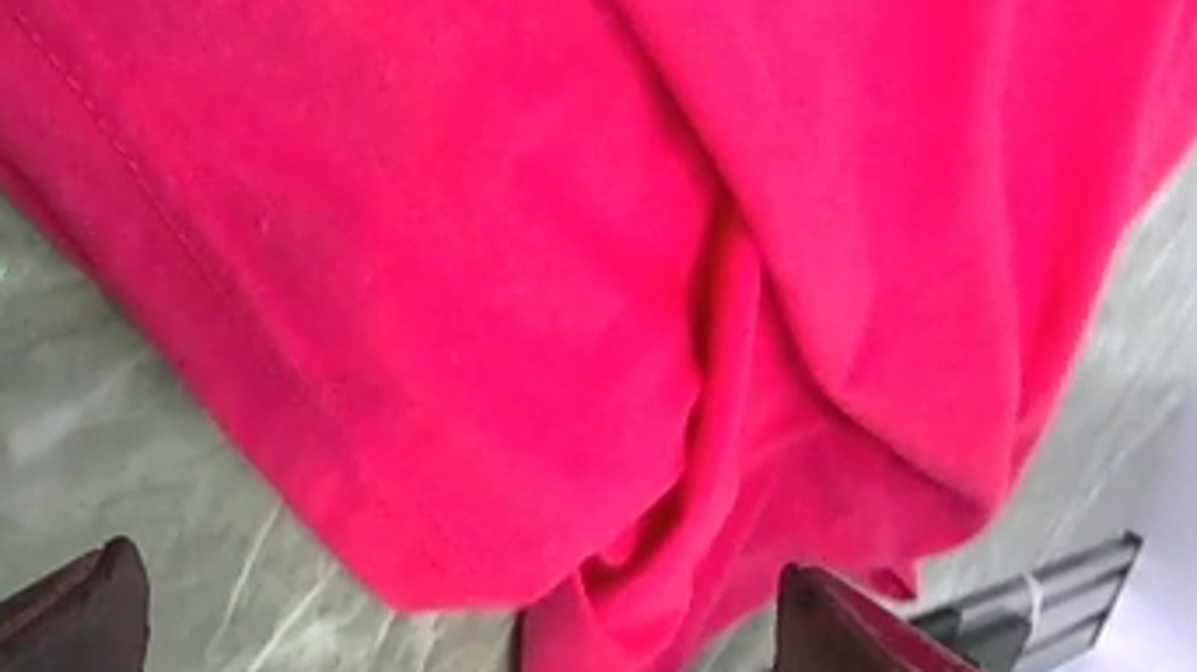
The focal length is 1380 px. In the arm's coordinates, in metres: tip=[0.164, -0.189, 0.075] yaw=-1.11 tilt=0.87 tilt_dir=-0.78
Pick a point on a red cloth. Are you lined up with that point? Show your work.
Red cloth: at (610, 47)
Where the gripper would land if it went straight down: (103, 358)
Offset right in the picture ≈ 0.098 m
Offset up in the picture ≈ 0.020 m
Picture right, in the arm's axes = (cos(yaw), sin(yaw)) = (cos(-1.11), sin(-1.11)) = (0.445, -0.896)
Picture up, in the arm's axes = (-sin(yaw), cos(yaw)) = (0.896, 0.445)
Move = offset right × picture right + offset up × picture up = 0.098 × (0.445, -0.896) + 0.020 × (0.896, 0.445) = (0.062, -0.079) m
Goal = tip + move = (0.164, -0.189) + (0.062, -0.079) = (0.226, -0.268) m
Distance to move = √(0.062² + (-0.079)²) = 0.100 m
Lined up (within 0.02 m)? 0.100 ≥ 0.02, so no
